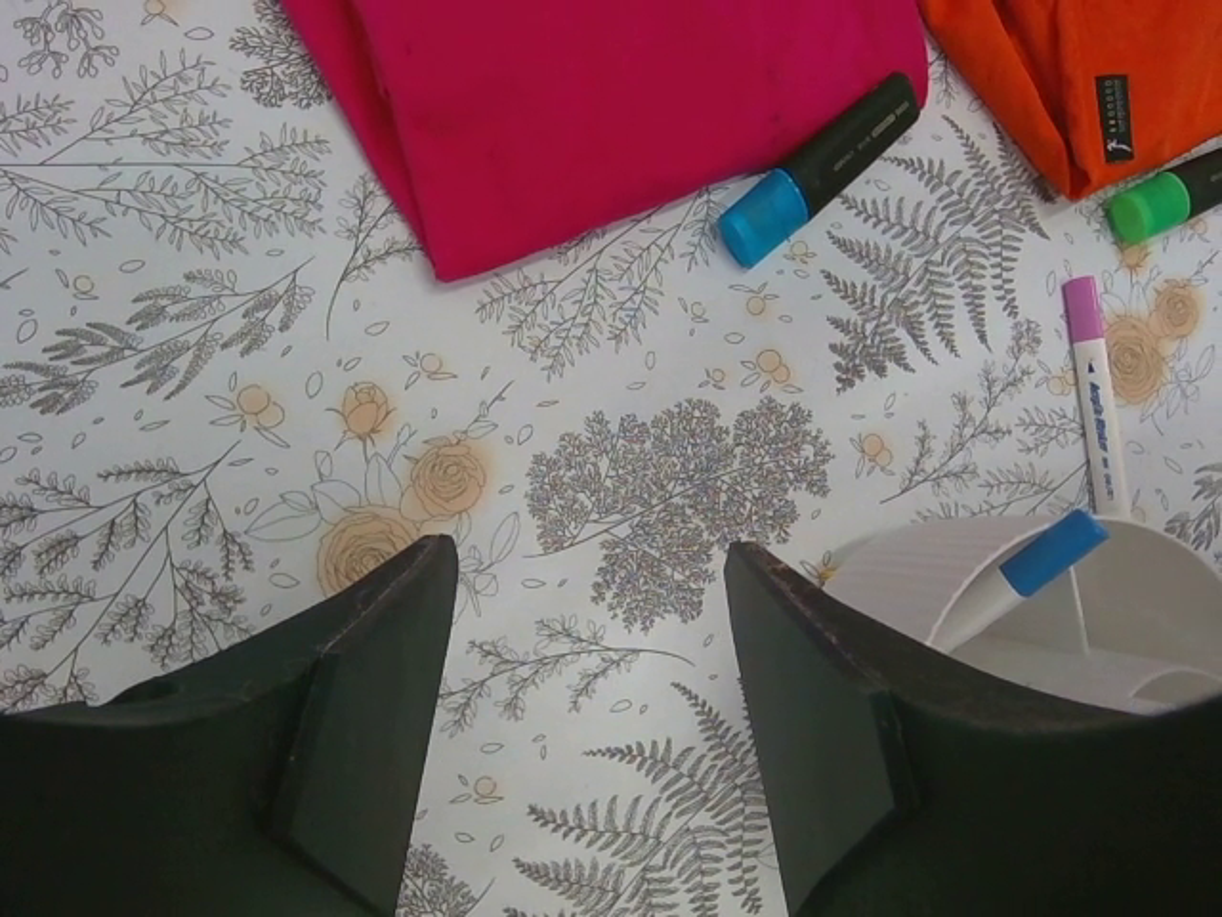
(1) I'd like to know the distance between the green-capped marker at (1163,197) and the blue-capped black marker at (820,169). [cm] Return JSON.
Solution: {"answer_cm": 19}
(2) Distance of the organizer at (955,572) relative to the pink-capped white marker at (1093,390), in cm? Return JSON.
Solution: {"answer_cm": 18}
